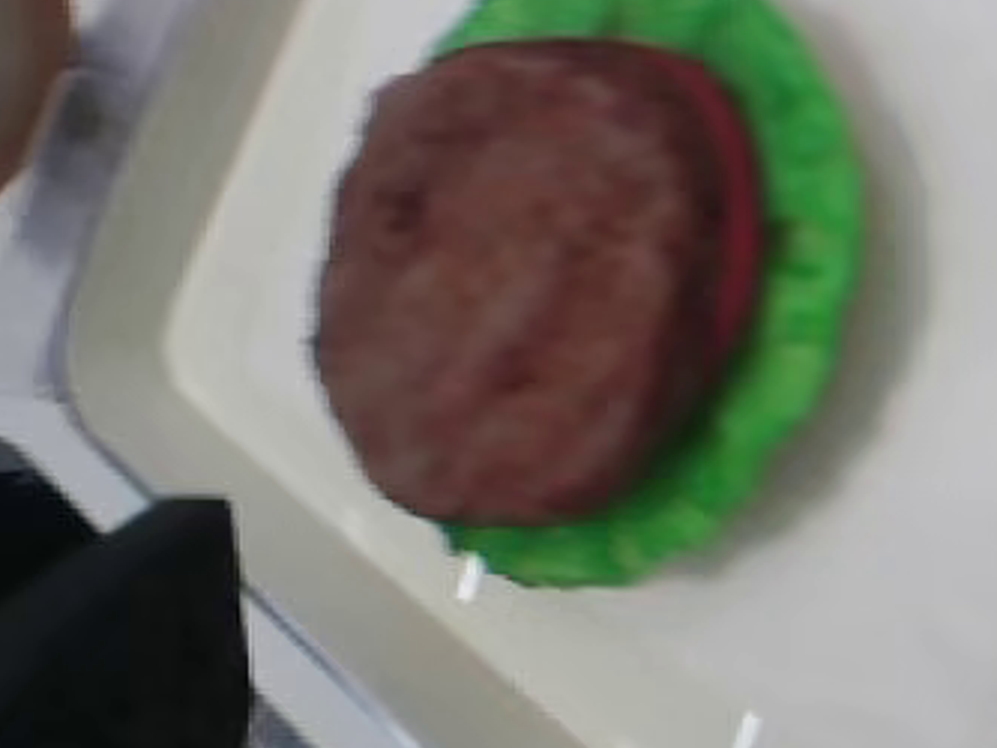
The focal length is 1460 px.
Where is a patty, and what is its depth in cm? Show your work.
Pixel: (519, 291)
Endpoints: (515, 525), (526, 43)
Size in the image = sqrt((526 - 515)^2 + (525 - 43)^2) = 482 px
Real size ≈ 8.7 cm
Depth = focal length * real size / size in the image = 1460 * 8.7 / 482 = 26.4 cm
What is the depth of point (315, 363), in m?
0.284
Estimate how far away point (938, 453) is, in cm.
26.2
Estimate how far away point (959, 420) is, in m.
0.260
